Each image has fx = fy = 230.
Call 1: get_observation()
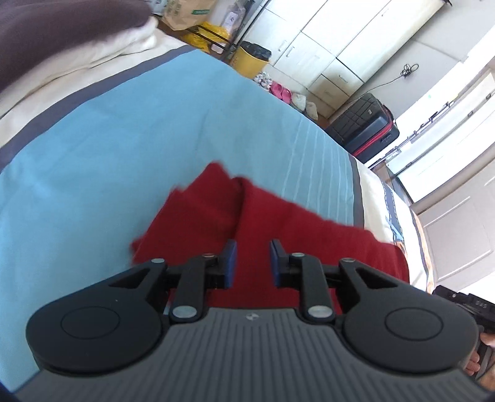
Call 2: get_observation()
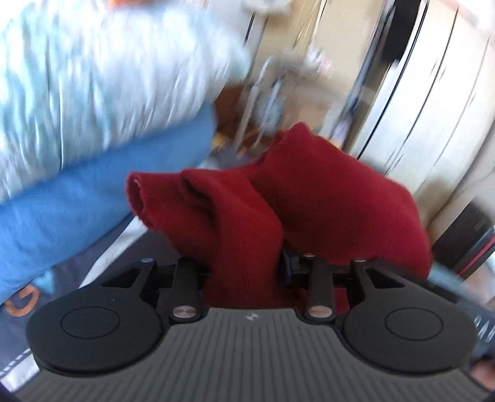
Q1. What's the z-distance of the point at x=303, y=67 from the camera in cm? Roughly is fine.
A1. 93 cm.

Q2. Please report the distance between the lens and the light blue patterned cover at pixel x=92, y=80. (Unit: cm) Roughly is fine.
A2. 13 cm.

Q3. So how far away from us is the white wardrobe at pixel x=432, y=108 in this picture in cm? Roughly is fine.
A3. 121 cm.

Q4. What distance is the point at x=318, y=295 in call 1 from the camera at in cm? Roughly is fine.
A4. 7 cm.

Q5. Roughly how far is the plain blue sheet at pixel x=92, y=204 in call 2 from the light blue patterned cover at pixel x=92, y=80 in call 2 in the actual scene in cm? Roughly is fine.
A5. 13 cm.

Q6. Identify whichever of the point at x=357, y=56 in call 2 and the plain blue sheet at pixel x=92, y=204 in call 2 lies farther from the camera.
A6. The point at x=357, y=56 in call 2.

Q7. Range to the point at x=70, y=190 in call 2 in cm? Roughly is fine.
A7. 18 cm.

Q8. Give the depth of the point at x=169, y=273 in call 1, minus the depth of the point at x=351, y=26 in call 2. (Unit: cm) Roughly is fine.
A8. -113 cm.

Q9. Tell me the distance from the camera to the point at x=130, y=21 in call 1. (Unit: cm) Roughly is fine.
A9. 26 cm.

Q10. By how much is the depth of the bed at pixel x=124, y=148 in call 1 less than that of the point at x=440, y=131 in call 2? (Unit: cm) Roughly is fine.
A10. 101 cm.

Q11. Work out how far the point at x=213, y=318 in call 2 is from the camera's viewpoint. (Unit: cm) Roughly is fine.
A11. 6 cm.

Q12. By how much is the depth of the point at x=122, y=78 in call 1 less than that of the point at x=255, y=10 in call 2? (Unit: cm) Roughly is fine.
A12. 80 cm.

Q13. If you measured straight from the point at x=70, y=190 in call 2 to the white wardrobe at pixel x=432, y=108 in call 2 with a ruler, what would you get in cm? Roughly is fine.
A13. 192 cm.

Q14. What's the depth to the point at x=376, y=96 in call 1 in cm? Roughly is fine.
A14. 148 cm.

